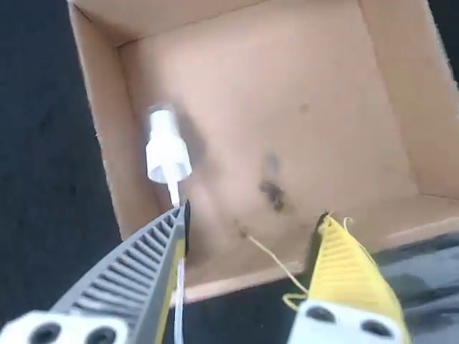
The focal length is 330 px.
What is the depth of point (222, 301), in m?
0.191
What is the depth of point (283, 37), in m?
0.195
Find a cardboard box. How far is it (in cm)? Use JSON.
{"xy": [320, 102], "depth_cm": 19.1}
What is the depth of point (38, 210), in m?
0.208
